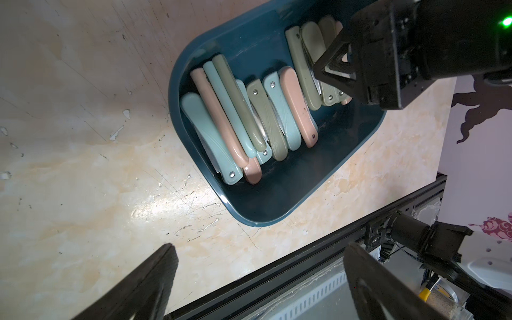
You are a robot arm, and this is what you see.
How far forward of the tool tip is the dark teal storage box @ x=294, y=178, along the tool axis?
Around 0.11 metres
Should the TCP slide left or right to align with the dark teal storage box?
Right
